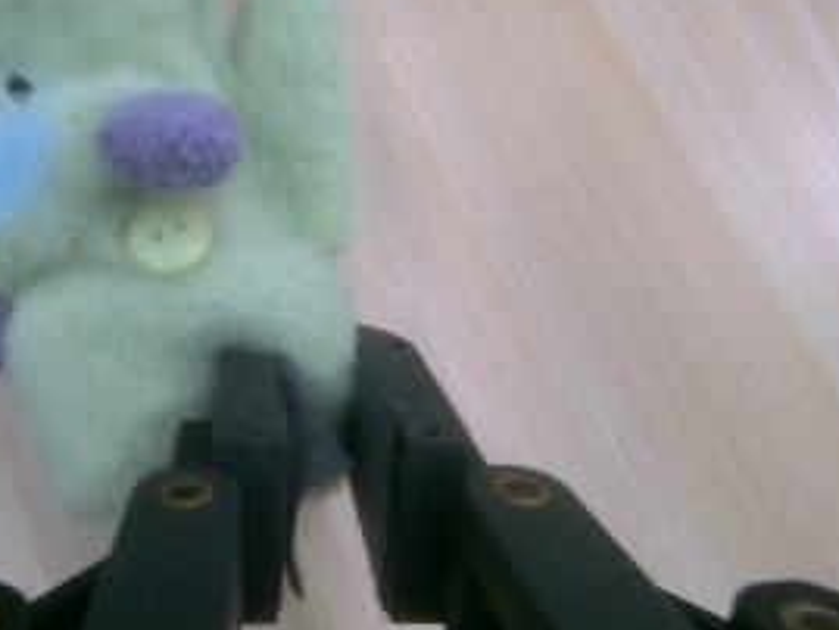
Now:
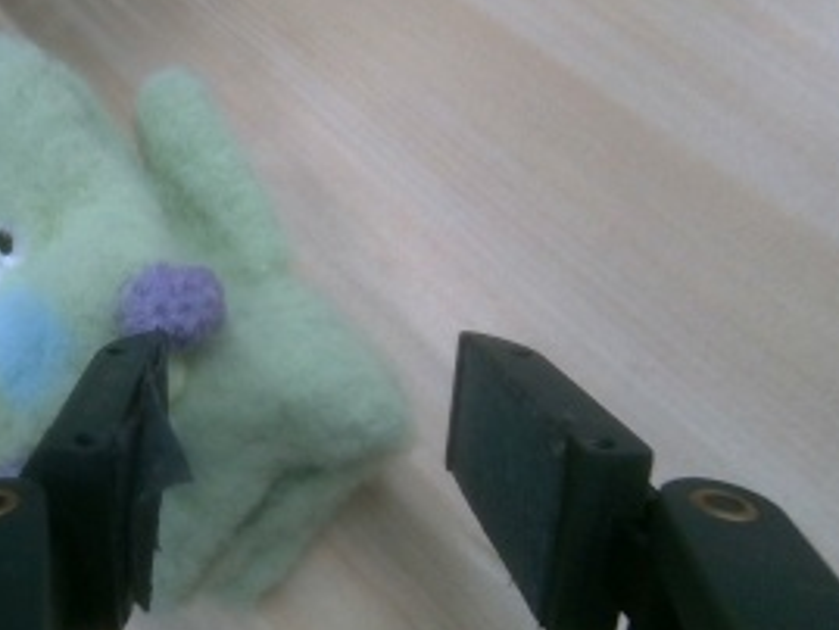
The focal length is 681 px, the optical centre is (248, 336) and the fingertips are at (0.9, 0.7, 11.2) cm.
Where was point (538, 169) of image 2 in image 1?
[599, 207]
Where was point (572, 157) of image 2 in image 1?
[634, 208]
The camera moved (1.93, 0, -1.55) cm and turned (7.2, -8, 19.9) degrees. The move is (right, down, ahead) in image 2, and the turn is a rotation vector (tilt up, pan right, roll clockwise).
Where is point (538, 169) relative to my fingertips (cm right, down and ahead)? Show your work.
In image 1: (599, 207)
Lens distortion: small
Without the rotation = (599, 207) rotated by (-7.2, 8, -19.9) degrees = (660, 152)
Disparity in x = 660 - 538 = 122 px
Pixels from centre = 660 - 248 = 412 px
Depth = (focal length * move right - pixels from centre * move ahead) / disparity = (681 * 1.93 - 412 * (-1.55)) / 122 = (1314.33 - (-638.6)) / 122 = 1952.93 / 122 = 16.0 cm
Right of the camera = (x - centre x) * depth / focal length = (538 - 248) * 16.0 / 681 = 6.8 cm
Down from the camera = (y - centre y) * depth / focal length = (169 - 336) * 16.0 / 681 = -3.9 cm
From the fingertips = (right, down, depth) - fingertips = (6.8, -3.9, 16.0) - (0.9, 0.7, 11.2) = (5.9, -4.6, 4.8) cm
Is that point where the fingertips would close? no
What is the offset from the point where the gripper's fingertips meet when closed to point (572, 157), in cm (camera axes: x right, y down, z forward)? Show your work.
In image 1: (634, 208)
Lens distortion: small
Without the rotation = (634, 208) rotated by (-7.2, 8, -19.9) degrees = (697, 139)
Disparity in x = 697 - 572 = 125 px
Pixels from centre = 697 - 248 = 449 px
Depth = (focal length * move right - pixels from centre * move ahead) / disparity = (681 * 1.93 - 449 * (-1.55)) / 125 = (1314.33 - (-695.95)) / 125 = 2010.28 / 125 = 16.1 cm
Right of the camera = (x - centre x) * depth / focal length = (572 - 248) * 16.1 / 681 = 7.7 cm
Down from the camera = (y - centre y) * depth / focal length = (157 - 336) * 16.1 / 681 = -4.2 cm
From the fingertips = (right, down, depth) - fingertips = (7.7, -4.2, 16.1) - (0.9, 0.7, 11.2) = (6.8, -4.9, 4.9) cm
Is that point where the fingertips would close? no
